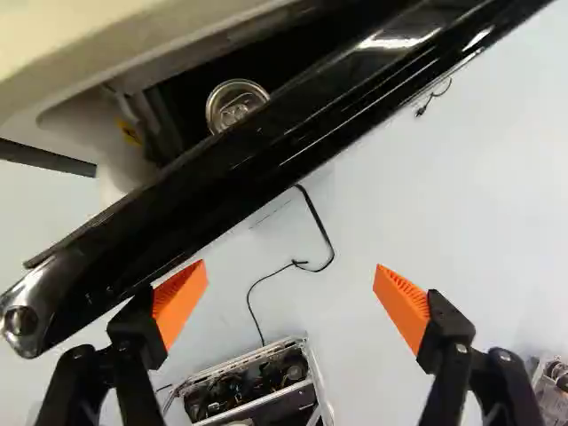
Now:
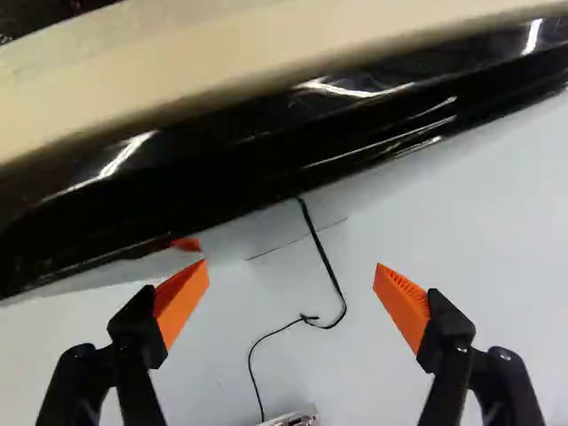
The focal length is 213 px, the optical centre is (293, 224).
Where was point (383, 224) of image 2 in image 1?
[372, 174]
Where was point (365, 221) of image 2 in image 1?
[353, 172]
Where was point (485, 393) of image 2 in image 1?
on the gripper
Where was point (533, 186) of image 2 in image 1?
[526, 133]
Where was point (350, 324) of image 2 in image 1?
[337, 268]
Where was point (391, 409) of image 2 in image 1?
[371, 334]
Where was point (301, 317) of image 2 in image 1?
[292, 262]
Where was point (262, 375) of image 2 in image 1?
[260, 311]
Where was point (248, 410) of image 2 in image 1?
[249, 337]
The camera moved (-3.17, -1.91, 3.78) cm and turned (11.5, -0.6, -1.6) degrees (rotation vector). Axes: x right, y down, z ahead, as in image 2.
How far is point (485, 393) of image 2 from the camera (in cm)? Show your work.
Same point in image 1: it moves with the camera, so can't triangulate
Depth by eye ~ 10.1 cm
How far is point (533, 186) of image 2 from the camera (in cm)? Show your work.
Same point in image 1: (526, 133)
Lens distortion: too large to triangulate
Depth by eye ~ 101.8 cm
